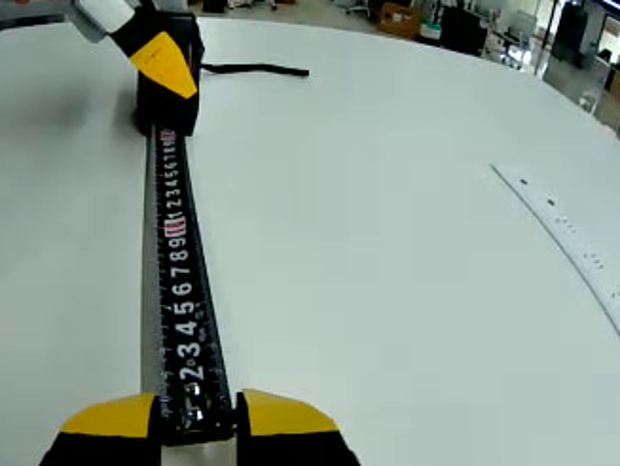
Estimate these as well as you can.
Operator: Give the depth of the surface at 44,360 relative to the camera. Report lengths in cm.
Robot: 12.8 cm
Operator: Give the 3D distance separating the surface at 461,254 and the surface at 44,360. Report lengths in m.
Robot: 0.232 m
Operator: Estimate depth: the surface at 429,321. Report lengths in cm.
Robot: 19.6 cm
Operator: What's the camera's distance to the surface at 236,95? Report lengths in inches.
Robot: 13.5 in
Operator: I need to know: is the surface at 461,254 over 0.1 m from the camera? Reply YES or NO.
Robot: YES
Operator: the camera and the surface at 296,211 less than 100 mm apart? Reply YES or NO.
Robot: NO
